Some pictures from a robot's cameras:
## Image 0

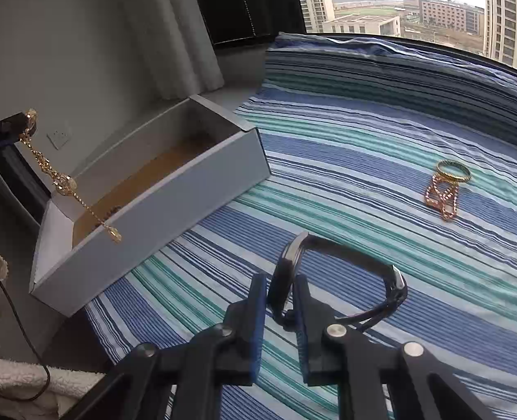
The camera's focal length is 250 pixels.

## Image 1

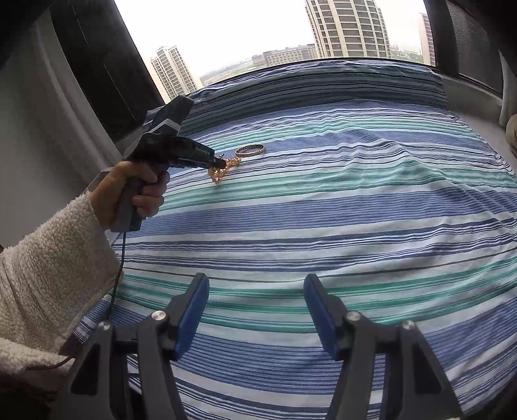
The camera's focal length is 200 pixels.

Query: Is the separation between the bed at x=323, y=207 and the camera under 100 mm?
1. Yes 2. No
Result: 2
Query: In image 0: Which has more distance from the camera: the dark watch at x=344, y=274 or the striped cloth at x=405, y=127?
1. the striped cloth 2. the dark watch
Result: 1
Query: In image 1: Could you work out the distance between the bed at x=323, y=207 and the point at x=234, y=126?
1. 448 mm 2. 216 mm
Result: 1
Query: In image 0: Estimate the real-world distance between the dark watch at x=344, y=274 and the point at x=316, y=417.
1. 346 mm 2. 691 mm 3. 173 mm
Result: 3
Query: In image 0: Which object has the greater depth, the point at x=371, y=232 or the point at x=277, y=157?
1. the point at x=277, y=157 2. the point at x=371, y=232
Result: 1
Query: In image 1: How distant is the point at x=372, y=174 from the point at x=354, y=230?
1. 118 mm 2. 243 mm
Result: 1
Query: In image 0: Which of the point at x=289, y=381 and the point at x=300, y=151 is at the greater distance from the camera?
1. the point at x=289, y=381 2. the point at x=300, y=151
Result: 2
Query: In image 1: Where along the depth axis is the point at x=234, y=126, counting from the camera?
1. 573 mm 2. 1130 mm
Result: 1
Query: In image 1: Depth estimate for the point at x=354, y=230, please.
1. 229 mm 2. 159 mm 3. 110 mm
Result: 1
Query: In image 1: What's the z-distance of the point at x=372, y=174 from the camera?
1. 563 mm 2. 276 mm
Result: 2
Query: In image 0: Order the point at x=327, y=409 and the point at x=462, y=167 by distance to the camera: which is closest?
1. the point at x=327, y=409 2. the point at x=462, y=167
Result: 1
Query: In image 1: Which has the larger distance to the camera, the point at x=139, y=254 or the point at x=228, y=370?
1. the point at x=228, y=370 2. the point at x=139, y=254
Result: 2
